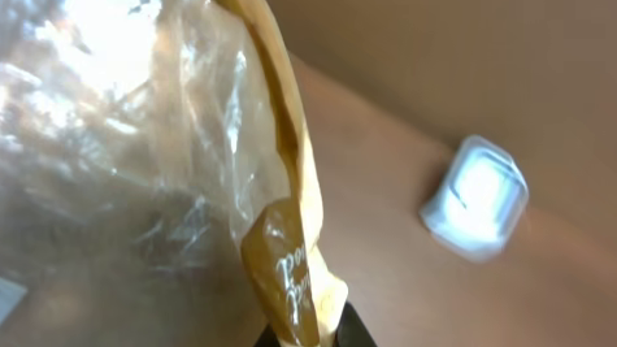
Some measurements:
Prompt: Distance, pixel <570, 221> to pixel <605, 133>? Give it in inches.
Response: Roughly 8.8 inches.

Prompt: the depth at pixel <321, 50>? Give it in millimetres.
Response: The depth is 652 millimetres.

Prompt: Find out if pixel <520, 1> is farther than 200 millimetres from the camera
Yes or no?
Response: Yes.

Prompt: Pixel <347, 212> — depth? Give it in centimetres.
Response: About 59.4 centimetres.

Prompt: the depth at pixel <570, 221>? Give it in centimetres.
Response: 70.0 centimetres or so.

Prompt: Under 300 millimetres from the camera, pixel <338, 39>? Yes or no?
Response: No.

